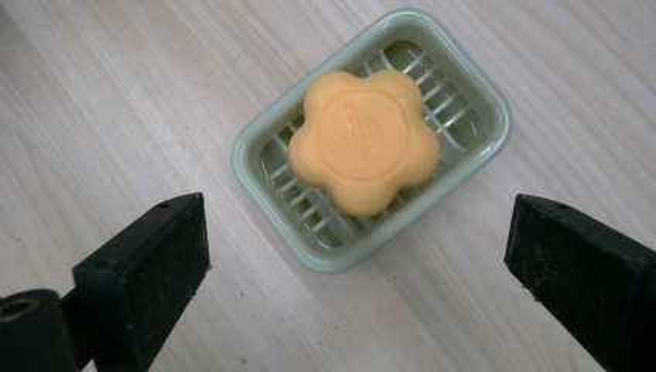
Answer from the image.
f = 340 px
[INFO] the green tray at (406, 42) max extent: 118 millimetres
